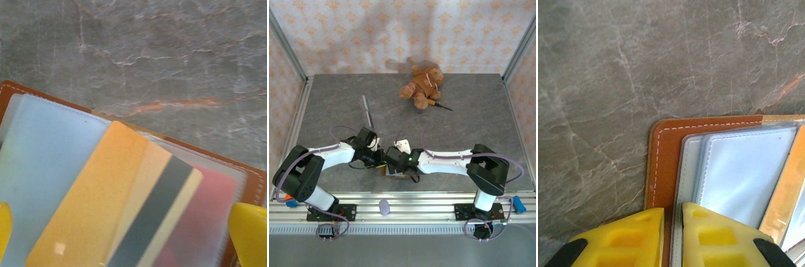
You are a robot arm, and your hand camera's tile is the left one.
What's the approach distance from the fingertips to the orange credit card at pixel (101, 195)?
1.8 centimetres.
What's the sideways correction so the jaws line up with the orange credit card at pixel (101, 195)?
1.0 centimetres left.
